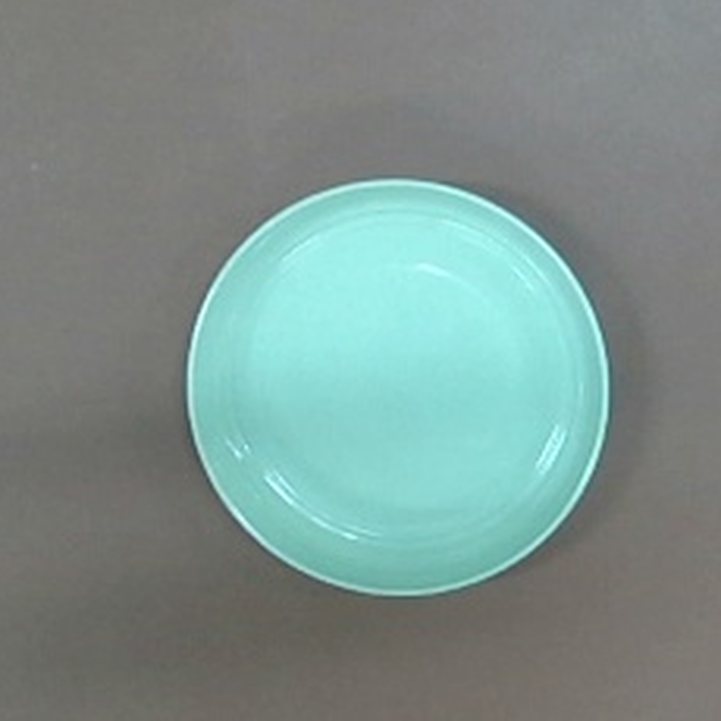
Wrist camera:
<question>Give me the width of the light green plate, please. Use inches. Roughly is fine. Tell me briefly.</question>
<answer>roughly 8 inches</answer>
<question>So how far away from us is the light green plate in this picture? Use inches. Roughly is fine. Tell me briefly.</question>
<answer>23 inches from the camera.</answer>
